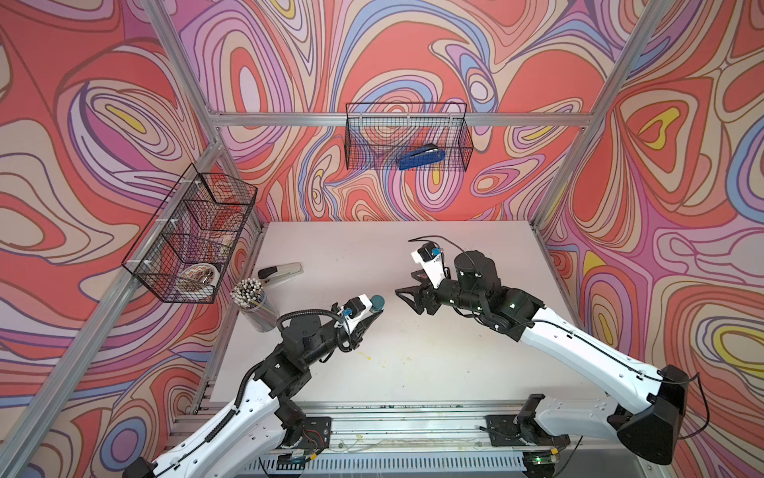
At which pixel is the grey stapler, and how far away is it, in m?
(286, 271), 1.049 m
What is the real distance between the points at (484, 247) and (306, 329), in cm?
83.2
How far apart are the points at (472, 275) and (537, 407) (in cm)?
38.0
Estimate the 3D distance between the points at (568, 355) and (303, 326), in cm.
45.0
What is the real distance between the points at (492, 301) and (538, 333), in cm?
9.6
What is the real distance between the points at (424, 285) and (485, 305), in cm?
13.3
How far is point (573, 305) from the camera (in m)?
1.035
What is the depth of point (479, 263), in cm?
52.8
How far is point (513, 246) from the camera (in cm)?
114.9
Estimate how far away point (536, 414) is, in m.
0.635
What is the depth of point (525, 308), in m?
0.512
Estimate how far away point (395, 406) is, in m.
0.816
